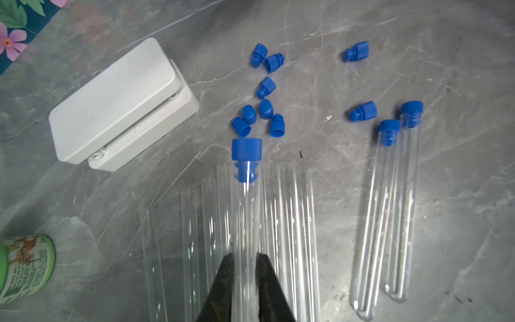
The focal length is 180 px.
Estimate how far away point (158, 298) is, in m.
0.183
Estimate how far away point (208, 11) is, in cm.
25.2
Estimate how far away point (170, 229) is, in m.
0.196
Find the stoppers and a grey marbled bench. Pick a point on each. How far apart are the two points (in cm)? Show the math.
Stoppers: pixel (264, 109), depth ≈ 18.6 cm
Grey marbled bench: pixel (459, 236), depth ≈ 14.8 cm
Gap in the image plane ≈ 19.1 cm
Depth gap = 18.6 − 14.8 = 3.8 cm
Straight-line distance = √(gap in the image plane² + depth gap²) = √(19.1² + 3.8²) = 19.5 cm
